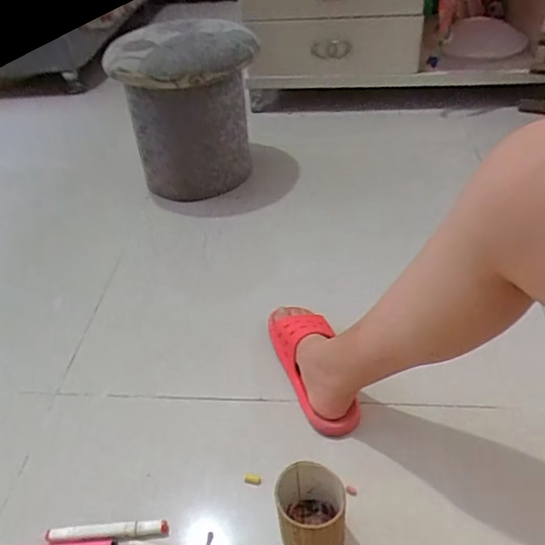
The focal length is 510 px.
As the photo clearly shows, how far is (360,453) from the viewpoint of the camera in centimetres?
72.3

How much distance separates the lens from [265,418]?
0.767m

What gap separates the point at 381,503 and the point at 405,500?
0.032m

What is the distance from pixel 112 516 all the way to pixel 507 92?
1623mm

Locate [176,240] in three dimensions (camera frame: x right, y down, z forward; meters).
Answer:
(-0.215, -0.072, 1.148)

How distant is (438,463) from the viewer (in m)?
0.703

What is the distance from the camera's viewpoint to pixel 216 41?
1.049m

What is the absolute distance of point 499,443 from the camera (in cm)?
72.3

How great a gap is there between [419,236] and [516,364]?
788 millimetres

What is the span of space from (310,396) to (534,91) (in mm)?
1356

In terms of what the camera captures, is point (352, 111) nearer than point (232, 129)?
No

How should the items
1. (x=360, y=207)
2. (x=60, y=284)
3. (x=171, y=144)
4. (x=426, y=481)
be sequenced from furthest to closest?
(x=360, y=207) > (x=171, y=144) > (x=60, y=284) > (x=426, y=481)

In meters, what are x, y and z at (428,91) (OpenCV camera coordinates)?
(0.491, -0.570, 1.610)

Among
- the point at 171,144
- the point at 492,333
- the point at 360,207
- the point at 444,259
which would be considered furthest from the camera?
the point at 360,207

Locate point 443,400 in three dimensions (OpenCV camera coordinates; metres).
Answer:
(0.260, 0.196, 0.781)

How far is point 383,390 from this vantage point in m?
0.794

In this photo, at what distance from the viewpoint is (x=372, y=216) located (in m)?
1.473

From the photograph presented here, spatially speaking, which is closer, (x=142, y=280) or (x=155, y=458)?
(x=155, y=458)

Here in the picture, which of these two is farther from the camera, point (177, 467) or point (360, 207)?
point (360, 207)

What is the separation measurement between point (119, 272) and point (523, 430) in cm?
78.6

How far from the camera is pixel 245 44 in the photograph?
3.505 feet

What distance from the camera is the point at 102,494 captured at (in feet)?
2.337

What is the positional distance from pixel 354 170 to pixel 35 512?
1102 mm
